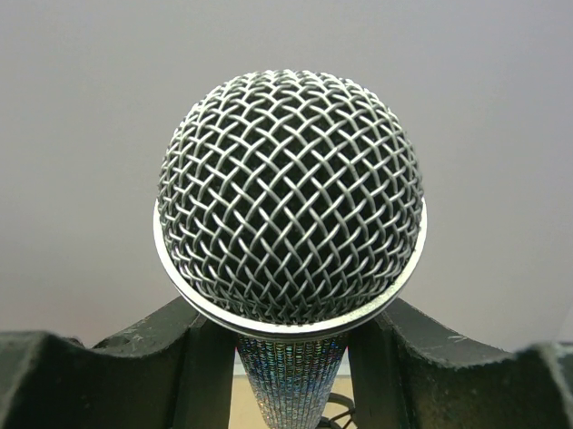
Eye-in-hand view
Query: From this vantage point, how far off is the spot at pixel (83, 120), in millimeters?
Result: About 469 millimeters
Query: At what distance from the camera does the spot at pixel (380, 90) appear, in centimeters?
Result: About 40.5 centimeters
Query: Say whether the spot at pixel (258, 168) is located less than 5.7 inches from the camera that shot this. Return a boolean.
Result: True
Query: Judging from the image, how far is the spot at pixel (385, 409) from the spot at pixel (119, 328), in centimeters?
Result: About 72.1 centimeters
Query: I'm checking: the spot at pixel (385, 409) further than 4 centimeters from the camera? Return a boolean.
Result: True
